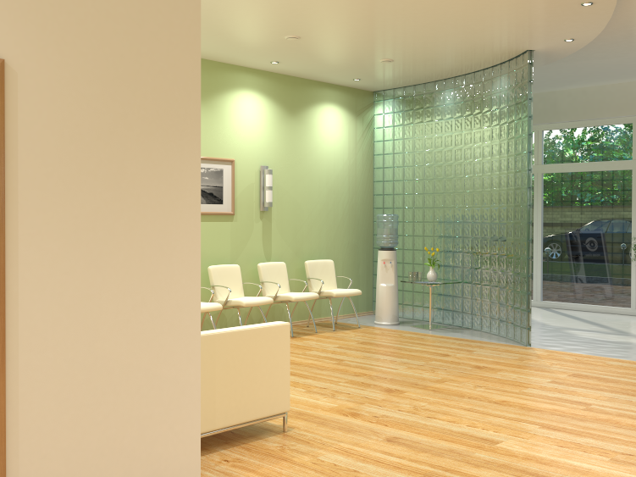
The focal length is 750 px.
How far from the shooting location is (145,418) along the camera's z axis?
3.82 m

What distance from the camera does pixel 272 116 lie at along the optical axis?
982 cm

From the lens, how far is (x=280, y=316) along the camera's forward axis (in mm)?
10005

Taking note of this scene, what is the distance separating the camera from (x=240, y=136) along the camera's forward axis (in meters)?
9.46

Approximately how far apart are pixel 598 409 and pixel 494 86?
4828 millimetres

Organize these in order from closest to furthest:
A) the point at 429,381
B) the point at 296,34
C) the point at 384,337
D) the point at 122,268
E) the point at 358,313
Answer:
the point at 122,268
the point at 429,381
the point at 296,34
the point at 384,337
the point at 358,313

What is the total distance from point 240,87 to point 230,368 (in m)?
5.44

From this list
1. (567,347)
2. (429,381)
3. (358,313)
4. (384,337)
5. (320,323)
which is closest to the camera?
(429,381)

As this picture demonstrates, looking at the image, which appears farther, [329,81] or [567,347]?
[329,81]

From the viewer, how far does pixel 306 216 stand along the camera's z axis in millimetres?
10291

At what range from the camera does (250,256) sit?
31.5 ft

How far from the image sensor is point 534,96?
477 inches

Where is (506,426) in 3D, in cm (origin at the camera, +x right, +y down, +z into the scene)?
(131, 131, 520)

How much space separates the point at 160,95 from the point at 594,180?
927cm

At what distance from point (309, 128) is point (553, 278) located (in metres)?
4.83

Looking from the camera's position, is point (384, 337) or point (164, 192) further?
point (384, 337)

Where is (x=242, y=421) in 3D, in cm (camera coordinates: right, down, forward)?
(-48, 116, 481)

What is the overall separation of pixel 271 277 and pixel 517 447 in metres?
5.29

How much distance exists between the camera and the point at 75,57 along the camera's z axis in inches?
138

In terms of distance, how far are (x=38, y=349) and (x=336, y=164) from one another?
24.9 ft

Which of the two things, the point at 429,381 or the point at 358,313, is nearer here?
the point at 429,381

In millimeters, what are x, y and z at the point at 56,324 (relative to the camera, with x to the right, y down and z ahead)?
(-1189, 389, 3475)

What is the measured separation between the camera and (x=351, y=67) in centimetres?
944
